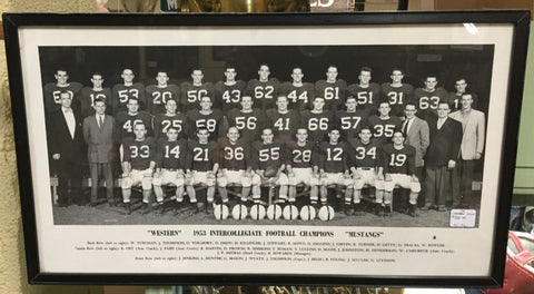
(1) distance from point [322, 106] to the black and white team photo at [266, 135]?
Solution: ~6.9 centimeters
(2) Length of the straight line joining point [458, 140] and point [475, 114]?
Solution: ~3.4 centimeters
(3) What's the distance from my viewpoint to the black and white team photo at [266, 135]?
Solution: ~87.7 centimeters
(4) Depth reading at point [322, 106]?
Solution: ~86.6 centimeters
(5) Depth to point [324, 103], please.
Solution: ~86.5 centimeters
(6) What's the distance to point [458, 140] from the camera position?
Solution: ~87.1 centimeters
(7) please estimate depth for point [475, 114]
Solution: ~86.4 centimeters
